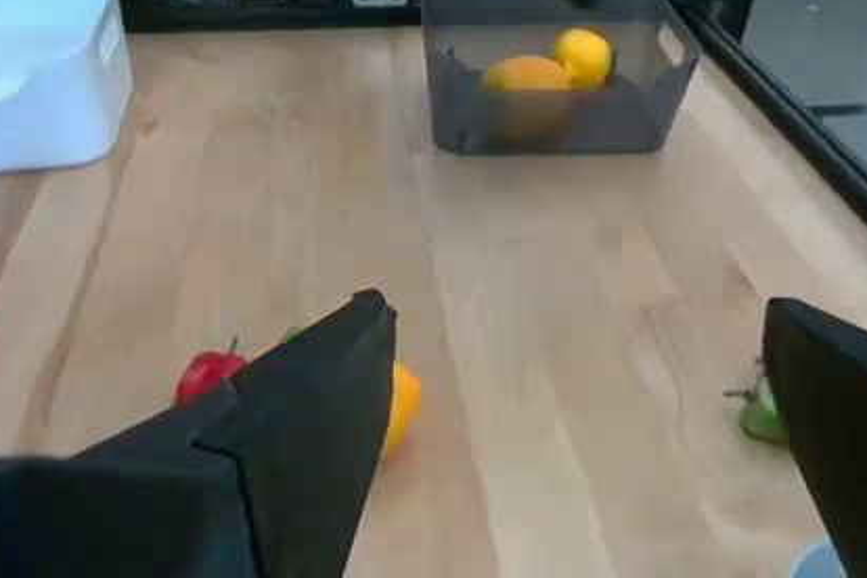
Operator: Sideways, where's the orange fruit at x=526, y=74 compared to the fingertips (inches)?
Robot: Left 0.4 in.
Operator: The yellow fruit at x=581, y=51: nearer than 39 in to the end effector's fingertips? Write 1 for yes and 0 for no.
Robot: 1
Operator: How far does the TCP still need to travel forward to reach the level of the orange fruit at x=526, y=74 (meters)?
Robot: Approx. 0.390 m.
